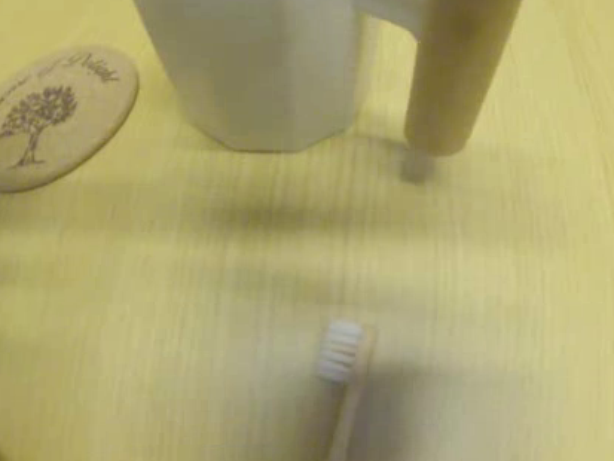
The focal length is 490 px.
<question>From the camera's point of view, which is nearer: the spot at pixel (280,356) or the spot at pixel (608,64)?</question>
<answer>spot at pixel (280,356)</answer>
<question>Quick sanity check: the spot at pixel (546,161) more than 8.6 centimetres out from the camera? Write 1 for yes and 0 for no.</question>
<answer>1</answer>
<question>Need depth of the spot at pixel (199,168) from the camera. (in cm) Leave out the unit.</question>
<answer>17.8</answer>
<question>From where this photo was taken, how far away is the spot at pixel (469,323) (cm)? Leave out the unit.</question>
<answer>14.9</answer>
